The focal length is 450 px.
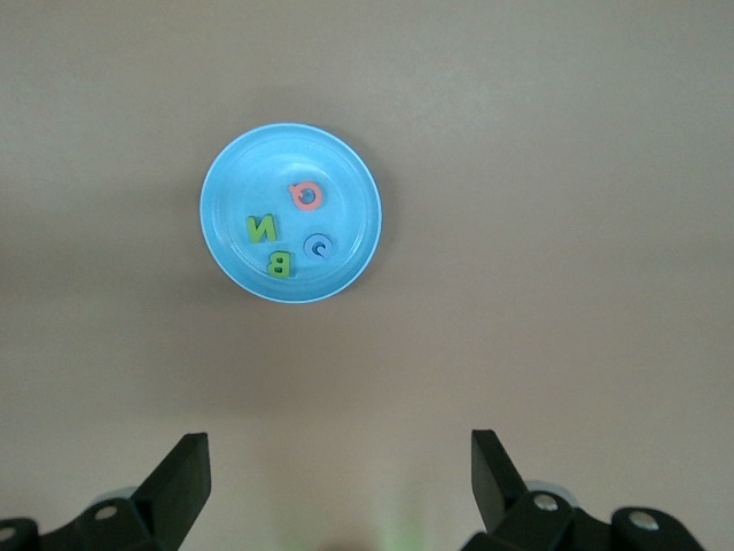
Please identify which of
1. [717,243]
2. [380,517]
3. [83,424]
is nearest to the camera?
[717,243]

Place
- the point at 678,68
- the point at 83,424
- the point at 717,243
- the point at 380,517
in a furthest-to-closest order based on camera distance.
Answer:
the point at 380,517, the point at 83,424, the point at 717,243, the point at 678,68

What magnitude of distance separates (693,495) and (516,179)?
54.0 cm

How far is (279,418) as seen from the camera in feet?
1.94

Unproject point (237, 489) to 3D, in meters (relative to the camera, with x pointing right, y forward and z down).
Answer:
(-0.186, 0.624, 0.300)

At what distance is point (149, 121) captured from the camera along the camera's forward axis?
47.6 centimetres

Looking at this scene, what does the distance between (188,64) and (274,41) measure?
94 millimetres

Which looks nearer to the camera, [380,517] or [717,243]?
[717,243]

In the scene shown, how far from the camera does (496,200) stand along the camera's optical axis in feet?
1.66

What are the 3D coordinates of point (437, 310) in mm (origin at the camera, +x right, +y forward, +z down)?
(83, 546, 41)

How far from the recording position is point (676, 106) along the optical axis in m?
0.48

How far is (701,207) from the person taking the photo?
0.51 metres

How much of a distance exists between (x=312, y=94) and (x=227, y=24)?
0.353 feet

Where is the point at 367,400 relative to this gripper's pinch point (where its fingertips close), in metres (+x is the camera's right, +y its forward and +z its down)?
(0.008, 0.419, 0.101)

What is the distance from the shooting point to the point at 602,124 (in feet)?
1.58

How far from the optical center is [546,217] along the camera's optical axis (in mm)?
512

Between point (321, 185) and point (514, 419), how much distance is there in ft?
1.30

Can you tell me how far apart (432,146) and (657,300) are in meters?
0.34

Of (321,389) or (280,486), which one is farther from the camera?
(280,486)

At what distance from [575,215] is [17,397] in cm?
73.9

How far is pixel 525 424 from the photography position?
0.60 m

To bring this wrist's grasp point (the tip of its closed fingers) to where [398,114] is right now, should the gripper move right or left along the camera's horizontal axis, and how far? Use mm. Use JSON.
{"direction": "right", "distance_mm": 42}

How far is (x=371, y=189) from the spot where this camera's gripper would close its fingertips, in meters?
0.35

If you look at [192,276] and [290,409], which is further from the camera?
[290,409]

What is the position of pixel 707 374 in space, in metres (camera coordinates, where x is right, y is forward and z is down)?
(0.443, 0.577, 0.128)

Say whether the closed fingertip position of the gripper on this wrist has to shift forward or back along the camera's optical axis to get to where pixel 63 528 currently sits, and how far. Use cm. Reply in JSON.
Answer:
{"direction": "back", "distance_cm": 6.1}

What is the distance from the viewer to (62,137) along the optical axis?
1.573 ft
